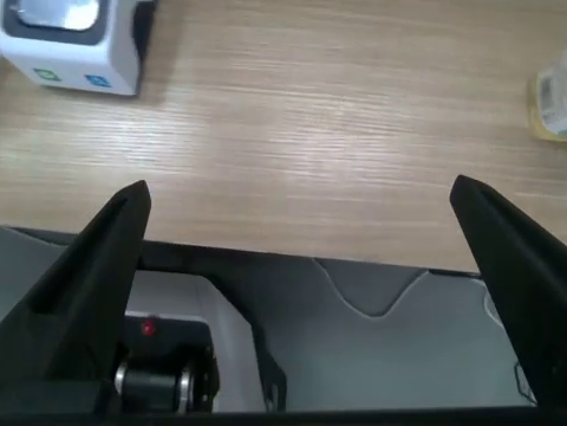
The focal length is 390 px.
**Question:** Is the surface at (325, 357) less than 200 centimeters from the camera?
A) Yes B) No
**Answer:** A

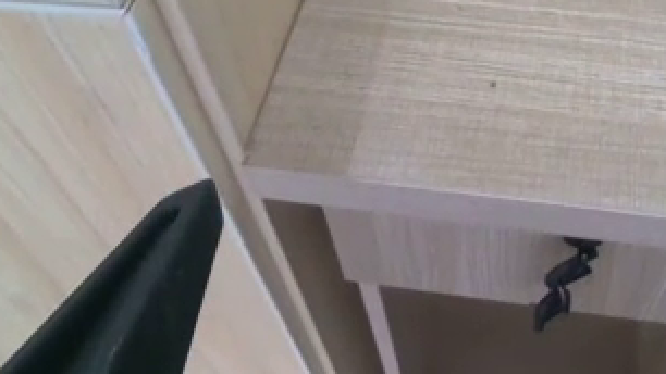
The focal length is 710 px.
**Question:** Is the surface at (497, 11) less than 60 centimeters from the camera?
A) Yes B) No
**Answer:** A

